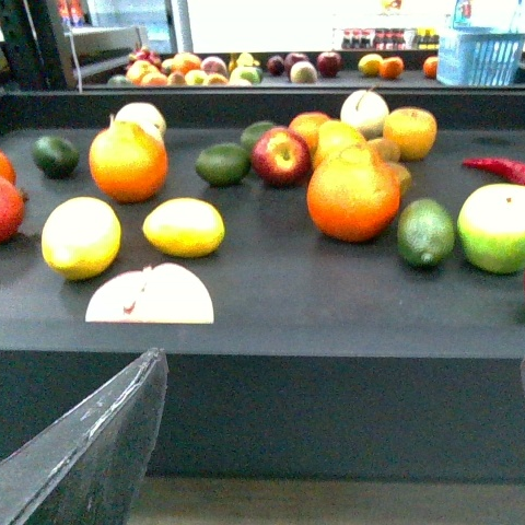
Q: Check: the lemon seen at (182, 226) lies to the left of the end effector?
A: Yes
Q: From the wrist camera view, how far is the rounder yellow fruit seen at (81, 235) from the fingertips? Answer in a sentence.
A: It measures 14.2 inches.
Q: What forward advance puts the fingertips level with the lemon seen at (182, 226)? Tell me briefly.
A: About 12.3 inches along the axis.
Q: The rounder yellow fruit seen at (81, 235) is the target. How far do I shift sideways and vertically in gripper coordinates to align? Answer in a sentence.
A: It's 8.3 inches left and 4.0 inches down in the gripper's frame.
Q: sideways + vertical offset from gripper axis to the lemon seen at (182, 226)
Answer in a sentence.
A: Aligning the claw with the lemon seen at (182, 226) in the tool frame takes 5.1 inches left and 4.3 inches down.
